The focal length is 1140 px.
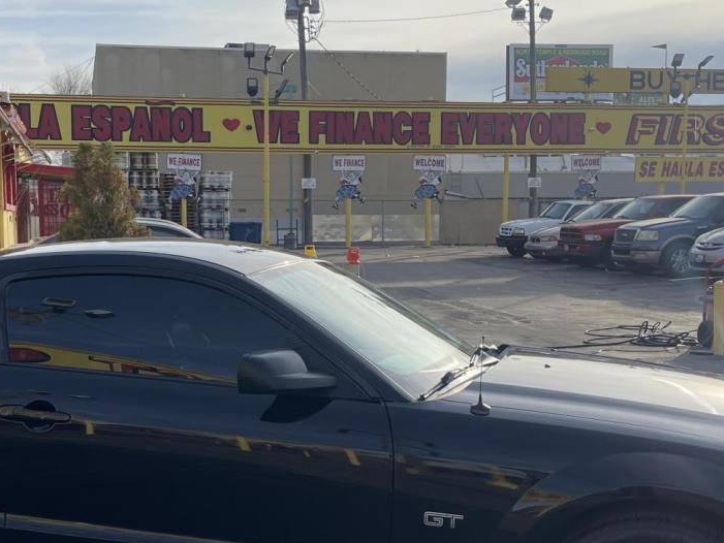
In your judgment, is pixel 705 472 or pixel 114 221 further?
pixel 114 221

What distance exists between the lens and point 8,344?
4079mm

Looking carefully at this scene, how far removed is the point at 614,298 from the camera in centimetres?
1894

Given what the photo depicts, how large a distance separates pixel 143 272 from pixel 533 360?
1.66m

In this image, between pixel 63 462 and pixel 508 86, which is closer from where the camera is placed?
pixel 63 462

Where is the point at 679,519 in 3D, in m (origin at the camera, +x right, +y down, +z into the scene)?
(0.97, 0.76, 3.54)

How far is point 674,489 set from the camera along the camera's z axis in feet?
11.4

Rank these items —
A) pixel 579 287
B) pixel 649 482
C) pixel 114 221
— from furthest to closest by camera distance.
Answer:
pixel 579 287
pixel 114 221
pixel 649 482

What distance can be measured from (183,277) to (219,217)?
30103 millimetres

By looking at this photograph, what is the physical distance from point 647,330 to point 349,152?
2095 centimetres

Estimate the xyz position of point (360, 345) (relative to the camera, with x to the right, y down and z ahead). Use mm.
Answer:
(-5, 260, 4012)

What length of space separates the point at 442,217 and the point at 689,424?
3903cm

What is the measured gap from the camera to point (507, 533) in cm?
359

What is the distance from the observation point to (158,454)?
380 cm

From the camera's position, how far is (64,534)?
3.89 m

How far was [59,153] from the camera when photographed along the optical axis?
49439 mm

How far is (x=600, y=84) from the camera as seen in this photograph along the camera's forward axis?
5507 cm

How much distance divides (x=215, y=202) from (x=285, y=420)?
30518 millimetres

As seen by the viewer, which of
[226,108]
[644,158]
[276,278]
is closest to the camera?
[276,278]

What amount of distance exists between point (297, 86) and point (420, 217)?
51.6 ft

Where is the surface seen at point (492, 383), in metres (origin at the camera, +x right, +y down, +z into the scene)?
(0.47, 0.40, 4.14)

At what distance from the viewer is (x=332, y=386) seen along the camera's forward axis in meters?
3.72
